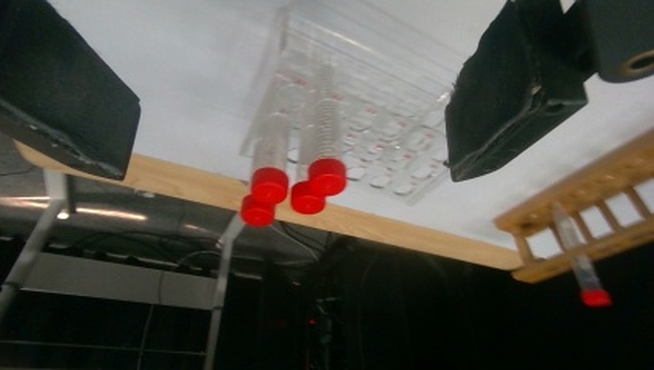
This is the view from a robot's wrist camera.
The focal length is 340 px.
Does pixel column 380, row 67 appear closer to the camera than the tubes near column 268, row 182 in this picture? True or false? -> False
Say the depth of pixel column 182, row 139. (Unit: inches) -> Approx. 12.7 inches
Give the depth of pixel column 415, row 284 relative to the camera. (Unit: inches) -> Approx. 62.3 inches
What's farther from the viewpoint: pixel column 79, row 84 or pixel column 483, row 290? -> Pixel column 483, row 290
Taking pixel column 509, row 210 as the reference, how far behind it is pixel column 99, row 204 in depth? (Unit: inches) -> Approx. 41.0 inches
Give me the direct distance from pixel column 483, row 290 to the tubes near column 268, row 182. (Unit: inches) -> Approx. 63.5 inches
